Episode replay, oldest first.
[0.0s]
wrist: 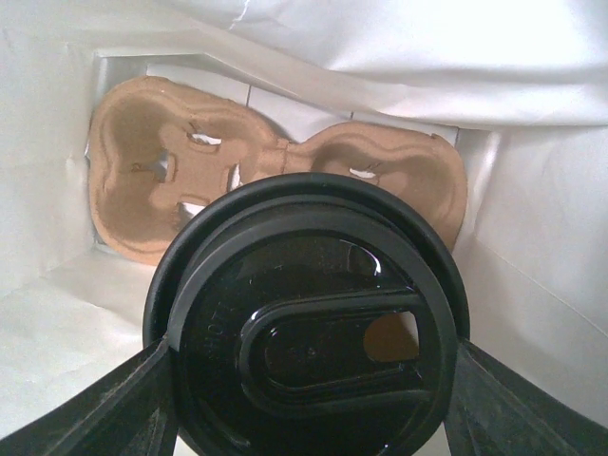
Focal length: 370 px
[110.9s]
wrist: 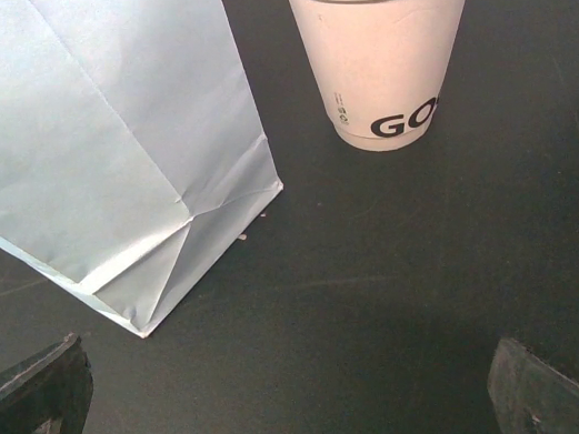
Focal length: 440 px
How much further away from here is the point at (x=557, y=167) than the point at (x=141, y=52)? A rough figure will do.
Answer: 0.09 metres
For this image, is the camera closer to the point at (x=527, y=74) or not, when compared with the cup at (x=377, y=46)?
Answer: no
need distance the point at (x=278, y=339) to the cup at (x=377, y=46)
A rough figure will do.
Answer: 0.14 metres
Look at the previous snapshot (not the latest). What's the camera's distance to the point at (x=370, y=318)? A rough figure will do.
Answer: 0.09 metres
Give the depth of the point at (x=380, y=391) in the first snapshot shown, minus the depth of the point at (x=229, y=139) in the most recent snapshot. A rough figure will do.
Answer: -0.10 metres
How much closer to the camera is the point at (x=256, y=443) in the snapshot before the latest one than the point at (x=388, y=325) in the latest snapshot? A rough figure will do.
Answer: 0.11 metres
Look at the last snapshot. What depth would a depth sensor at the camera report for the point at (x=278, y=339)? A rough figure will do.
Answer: 0.21 metres
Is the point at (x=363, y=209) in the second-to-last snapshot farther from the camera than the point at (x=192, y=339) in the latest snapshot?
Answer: no
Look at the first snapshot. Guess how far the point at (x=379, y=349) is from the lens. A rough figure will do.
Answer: 0.09 metres
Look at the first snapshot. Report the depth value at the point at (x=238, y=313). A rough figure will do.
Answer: 0.09 metres
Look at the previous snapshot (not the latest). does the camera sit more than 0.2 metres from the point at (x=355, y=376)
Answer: no
